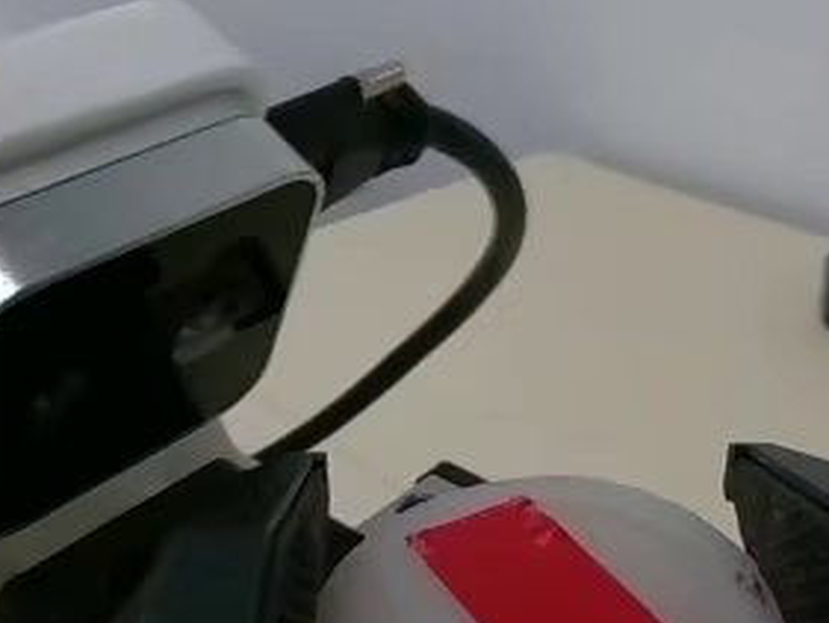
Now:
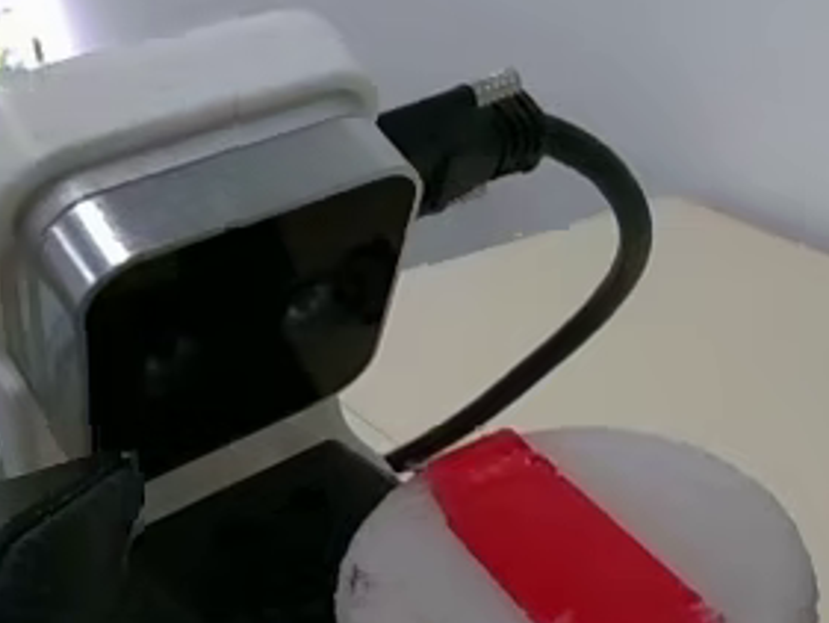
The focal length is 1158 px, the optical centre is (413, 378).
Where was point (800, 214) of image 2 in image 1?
[680, 163]
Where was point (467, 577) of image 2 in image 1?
moved
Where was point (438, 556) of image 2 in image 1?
moved
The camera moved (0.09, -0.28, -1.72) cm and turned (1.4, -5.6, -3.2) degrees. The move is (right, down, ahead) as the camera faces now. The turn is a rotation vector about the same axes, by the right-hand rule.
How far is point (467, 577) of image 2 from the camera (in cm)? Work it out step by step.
Match in image 1: it moved, so can't triangulate
Depth ≈ 9.0 cm
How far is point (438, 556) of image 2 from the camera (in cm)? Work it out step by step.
Match in image 1: it moved, so can't triangulate
Depth ≈ 9.4 cm
